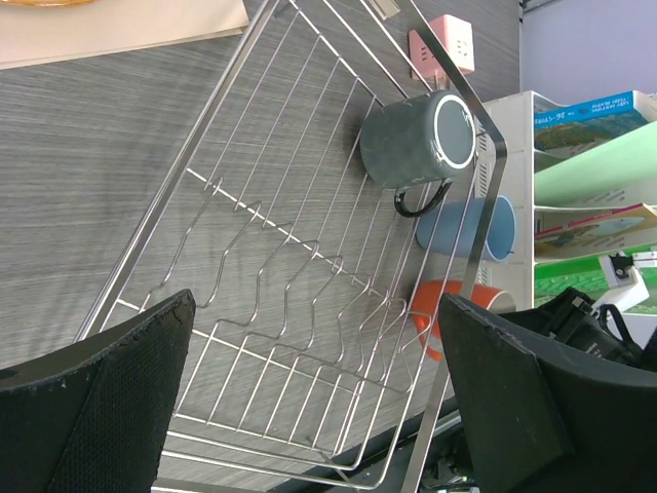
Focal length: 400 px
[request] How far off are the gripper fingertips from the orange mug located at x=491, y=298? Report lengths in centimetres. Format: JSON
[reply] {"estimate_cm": 35.8}
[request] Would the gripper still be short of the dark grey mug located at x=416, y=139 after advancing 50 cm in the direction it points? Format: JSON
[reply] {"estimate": false}
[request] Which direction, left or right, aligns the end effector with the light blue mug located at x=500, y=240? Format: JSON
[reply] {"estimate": "right"}
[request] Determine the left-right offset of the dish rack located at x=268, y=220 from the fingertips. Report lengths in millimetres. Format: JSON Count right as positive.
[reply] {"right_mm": -53}
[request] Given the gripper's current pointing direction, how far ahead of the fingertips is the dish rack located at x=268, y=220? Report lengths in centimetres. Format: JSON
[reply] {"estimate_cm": 18.4}
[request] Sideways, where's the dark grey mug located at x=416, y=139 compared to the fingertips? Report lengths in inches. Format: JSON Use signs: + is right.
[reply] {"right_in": 3.3}
